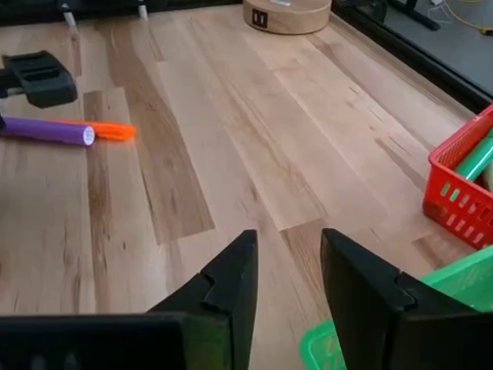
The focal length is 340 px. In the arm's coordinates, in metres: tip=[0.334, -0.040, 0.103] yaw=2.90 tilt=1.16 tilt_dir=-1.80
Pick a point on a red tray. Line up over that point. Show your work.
Red tray: at (460, 206)
Going straight down, the gripper lands at: (281, 363)
Offset right in the picture ≈ 0.128 m
Offset up in the picture ≈ 0.092 m
Picture right, in the arm's axes = (cos(yaw), sin(yaw)) = (cos(2.90), sin(2.90)) = (-0.971, 0.239)
Picture up, in the arm's axes = (-sin(yaw), cos(yaw)) = (-0.239, -0.971)
Move = offset right * picture right + offset up * picture up = 0.128 * (-0.971, 0.239) + 0.092 * (-0.239, -0.971) = (-0.146, -0.059) m
Target = tip + move = (0.334, -0.040) + (-0.146, -0.059) = (0.188, -0.099) m
Length of the move = sqrt((-0.146)^2 + (-0.059)^2) = 0.157 m
Lined up before the move (within 0.02 m)? 0.157 >= 0.02, so no
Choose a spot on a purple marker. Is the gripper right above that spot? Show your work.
Purple marker: at (40, 130)
Going straight down, the gripper lands at: (281, 363)
Offset right in the picture ≈ -0.214 m
Offset up in the picture ≈ 0.183 m
Picture right, in the arm's axes = (cos(yaw), sin(yaw)) = (cos(2.90), sin(2.90)) = (-0.971, 0.239)
Picture up, in the arm's axes = (-sin(yaw), cos(yaw)) = (-0.239, -0.971)
Move = offset right * picture right + offset up * picture up = -0.214 * (-0.971, 0.239) + 0.183 * (-0.239, -0.971) = (0.164, -0.229) m
Target = tip + move = (0.334, -0.040) + (0.164, -0.229) = (0.498, -0.269) m
Length of the move = sqrt(0.164^2 + (-0.229)^2) = 0.282 m
Lined up (within 0.02 m)? 0.282 >= 0.02, so no
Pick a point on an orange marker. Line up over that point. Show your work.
Orange marker: at (113, 131)
Going straight down, the gripper lands at: (281, 363)
Offset right in the picture ≈ -0.153 m
Offset up in the picture ≈ 0.193 m
Picture right, in the arm's axes = (cos(yaw), sin(yaw)) = (cos(2.90), sin(2.90)) = (-0.971, 0.239)
Picture up, in the arm's axes = (-sin(yaw), cos(yaw)) = (-0.239, -0.971)
Move = offset right * picture right + offset up * picture up = -0.153 * (-0.971, 0.239) + 0.193 * (-0.239, -0.971) = (0.102, -0.224) m
Target = tip + move = (0.334, -0.040) + (0.102, -0.224) = (0.436, -0.264) m
Length of the move = sqrt(0.102^2 + (-0.224)^2) = 0.246 m
Lined up before the move (within 0.02 m)? 0.246 >= 0.02, so no
